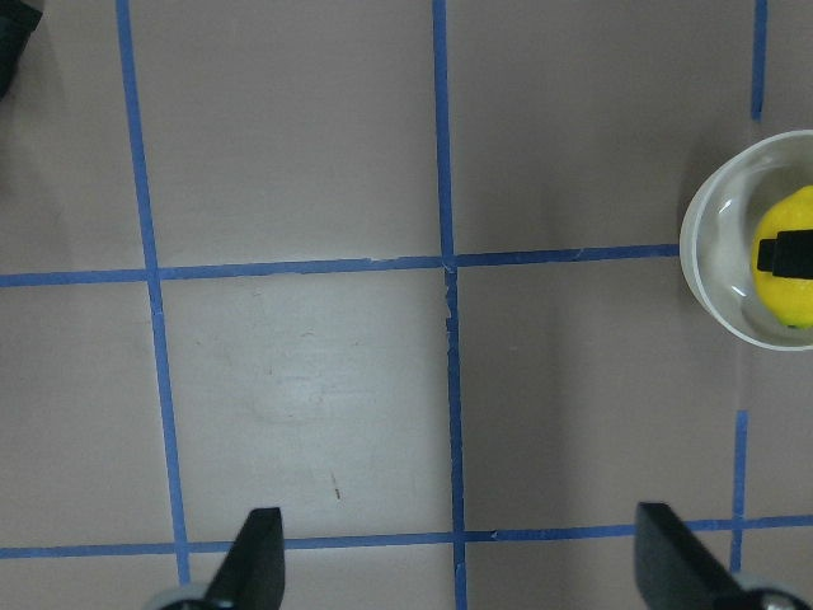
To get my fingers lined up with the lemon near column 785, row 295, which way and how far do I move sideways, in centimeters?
Right 25.2 cm
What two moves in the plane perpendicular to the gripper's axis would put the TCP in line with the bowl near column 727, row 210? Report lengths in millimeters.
Right 237 mm and up 99 mm
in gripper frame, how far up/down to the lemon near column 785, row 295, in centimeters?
Up 3.7 cm
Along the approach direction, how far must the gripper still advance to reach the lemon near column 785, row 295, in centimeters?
Around 26.5 cm
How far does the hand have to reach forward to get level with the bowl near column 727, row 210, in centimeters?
Around 32.2 cm
